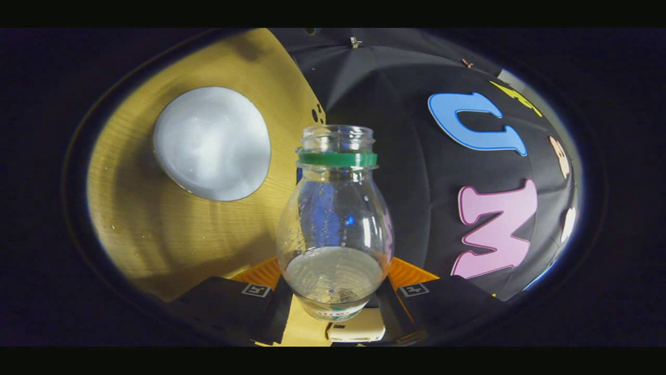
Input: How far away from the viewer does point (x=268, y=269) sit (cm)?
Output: about 10.8 centimeters
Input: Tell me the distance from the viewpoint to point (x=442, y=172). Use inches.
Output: about 15.9 inches
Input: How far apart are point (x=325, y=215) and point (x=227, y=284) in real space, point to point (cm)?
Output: about 7.3 centimeters
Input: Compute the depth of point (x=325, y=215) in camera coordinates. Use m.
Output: about 0.080 meters
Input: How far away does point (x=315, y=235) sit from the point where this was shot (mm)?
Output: about 81 millimeters
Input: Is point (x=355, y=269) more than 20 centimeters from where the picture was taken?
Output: nope
